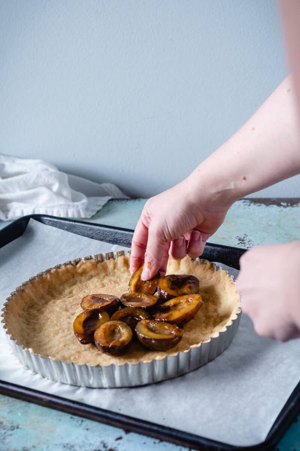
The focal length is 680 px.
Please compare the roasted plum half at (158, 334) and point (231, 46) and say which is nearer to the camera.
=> The roasted plum half at (158, 334)
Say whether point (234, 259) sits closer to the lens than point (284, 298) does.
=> No
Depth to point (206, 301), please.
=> 728 millimeters
